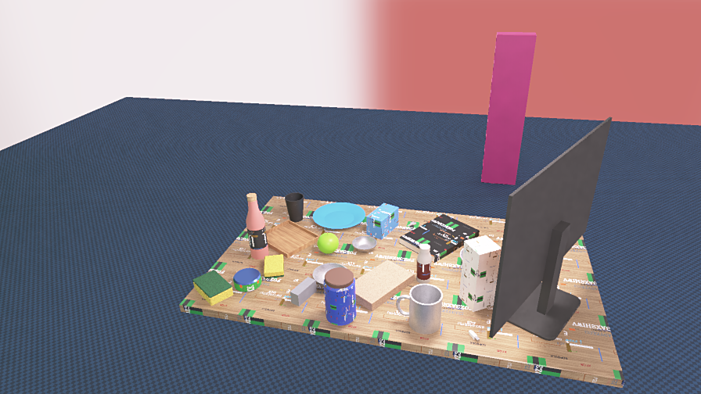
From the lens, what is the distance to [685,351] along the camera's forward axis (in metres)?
2.330

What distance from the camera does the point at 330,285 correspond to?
126.1cm

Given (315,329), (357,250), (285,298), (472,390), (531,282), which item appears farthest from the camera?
(472,390)

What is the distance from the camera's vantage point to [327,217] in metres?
1.838

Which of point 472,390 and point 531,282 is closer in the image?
point 531,282

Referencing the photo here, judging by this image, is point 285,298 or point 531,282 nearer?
point 531,282

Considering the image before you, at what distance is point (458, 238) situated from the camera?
1.643 metres

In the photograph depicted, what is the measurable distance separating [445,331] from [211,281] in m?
0.711

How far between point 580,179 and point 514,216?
41.5 cm

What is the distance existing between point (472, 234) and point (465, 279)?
34.6cm

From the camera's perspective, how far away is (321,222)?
1793mm

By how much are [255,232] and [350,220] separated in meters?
0.401

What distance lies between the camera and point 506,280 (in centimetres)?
106.0

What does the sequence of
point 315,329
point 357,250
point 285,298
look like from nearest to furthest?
point 315,329 → point 285,298 → point 357,250

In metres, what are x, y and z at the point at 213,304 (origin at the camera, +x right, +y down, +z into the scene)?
(-0.404, 0.319, 1.412)

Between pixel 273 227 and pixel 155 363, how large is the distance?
114.1 cm

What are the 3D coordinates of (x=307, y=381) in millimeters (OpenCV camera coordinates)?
(-200, 870, 2241)

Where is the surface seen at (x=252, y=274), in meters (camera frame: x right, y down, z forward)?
(-0.305, 0.242, 1.481)

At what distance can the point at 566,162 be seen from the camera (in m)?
1.127

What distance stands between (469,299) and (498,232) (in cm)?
43.8

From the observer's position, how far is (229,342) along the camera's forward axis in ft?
8.137

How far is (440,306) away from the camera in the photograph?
1263 millimetres

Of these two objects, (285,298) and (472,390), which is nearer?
(285,298)
